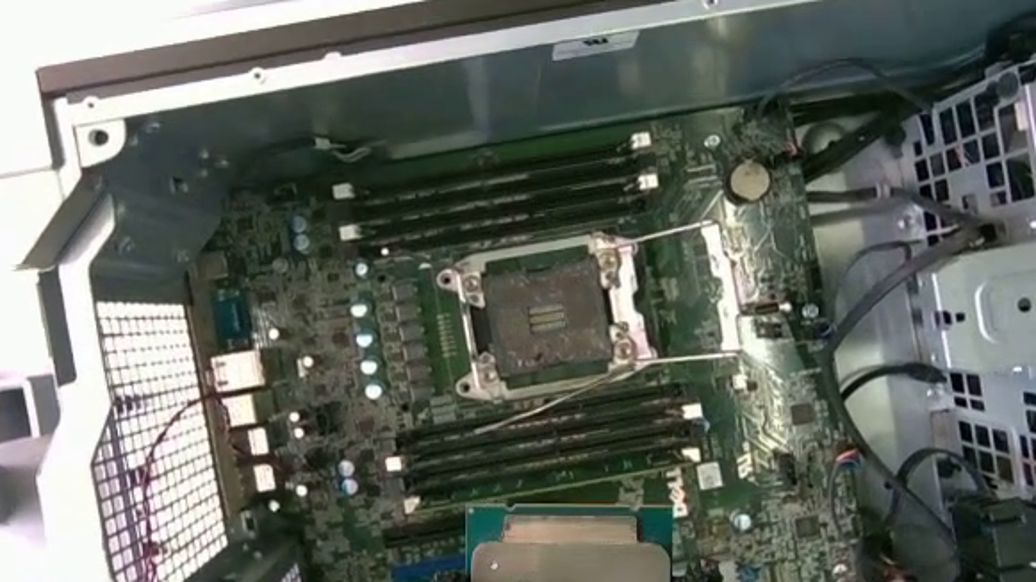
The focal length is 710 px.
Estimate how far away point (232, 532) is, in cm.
32.6
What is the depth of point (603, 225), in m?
0.362
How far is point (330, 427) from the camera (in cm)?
35.8
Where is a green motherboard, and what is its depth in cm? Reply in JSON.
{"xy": [610, 279], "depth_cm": 35.8}
